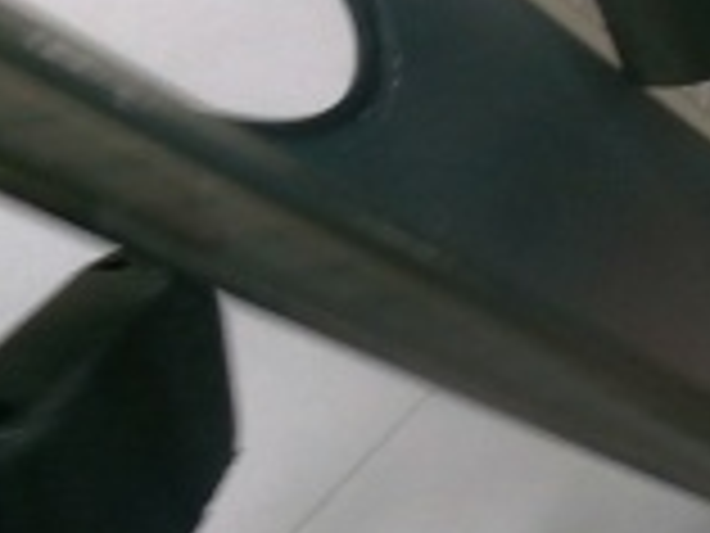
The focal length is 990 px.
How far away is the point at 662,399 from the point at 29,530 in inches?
1.91

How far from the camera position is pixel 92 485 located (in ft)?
0.251

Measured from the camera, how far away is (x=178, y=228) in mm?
63

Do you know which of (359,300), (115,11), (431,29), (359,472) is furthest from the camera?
(115,11)

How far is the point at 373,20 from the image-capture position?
0.331ft

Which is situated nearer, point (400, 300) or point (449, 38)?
point (400, 300)

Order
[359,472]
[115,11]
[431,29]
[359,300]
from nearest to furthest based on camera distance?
1. [359,300]
2. [431,29]
3. [359,472]
4. [115,11]

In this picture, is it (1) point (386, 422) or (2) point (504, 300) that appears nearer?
(2) point (504, 300)

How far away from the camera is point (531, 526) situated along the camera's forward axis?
21.4 cm

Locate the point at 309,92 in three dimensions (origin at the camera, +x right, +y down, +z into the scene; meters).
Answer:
(-0.011, -0.050, 0.301)

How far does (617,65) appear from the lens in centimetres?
14.0

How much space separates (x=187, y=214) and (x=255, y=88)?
0.793 ft

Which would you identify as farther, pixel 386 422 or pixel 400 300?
pixel 386 422

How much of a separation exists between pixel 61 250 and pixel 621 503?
147mm

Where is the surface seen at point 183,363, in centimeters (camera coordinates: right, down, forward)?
(-1.5, 0.9, 9.1)

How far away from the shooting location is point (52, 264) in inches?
9.89

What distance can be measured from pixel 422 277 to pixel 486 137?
35mm

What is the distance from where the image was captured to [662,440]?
0.261 feet

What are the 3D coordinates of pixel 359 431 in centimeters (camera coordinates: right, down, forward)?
(0.2, 3.8, 22.6)

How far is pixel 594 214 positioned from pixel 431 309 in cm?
4.0

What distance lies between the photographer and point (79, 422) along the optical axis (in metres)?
0.075

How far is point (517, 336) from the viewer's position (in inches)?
2.83
